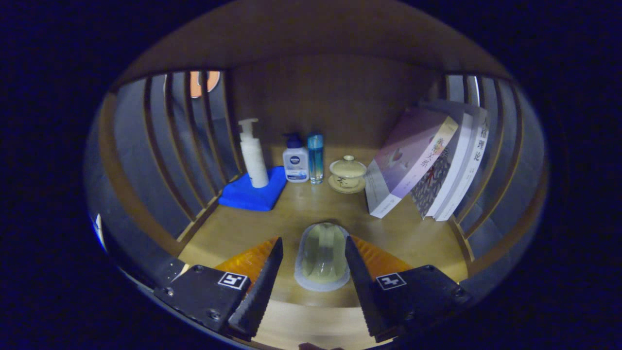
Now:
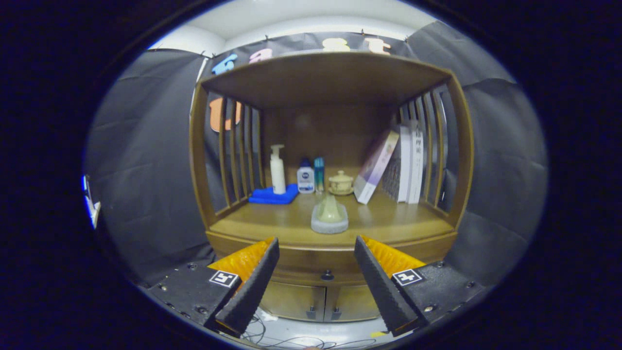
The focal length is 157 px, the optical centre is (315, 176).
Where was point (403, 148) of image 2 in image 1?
[459, 148]
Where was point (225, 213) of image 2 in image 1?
[190, 233]
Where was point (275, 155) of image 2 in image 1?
[247, 135]
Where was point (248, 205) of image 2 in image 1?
[219, 209]
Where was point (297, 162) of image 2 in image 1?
[281, 139]
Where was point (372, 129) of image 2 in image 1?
[402, 96]
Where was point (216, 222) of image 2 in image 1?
[182, 250]
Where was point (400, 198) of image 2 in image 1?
[429, 213]
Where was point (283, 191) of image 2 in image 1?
[264, 183]
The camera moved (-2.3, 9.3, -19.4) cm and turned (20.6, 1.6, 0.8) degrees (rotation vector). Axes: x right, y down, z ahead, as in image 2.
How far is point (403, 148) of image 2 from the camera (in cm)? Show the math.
In image 1: (459, 148)
Lens distortion: too large to triangulate
Estimated depth ≈ 36.7 cm
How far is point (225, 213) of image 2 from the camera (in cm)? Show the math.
In image 1: (190, 233)
Lens distortion: too large to triangulate
Estimated depth ≈ 33.9 cm
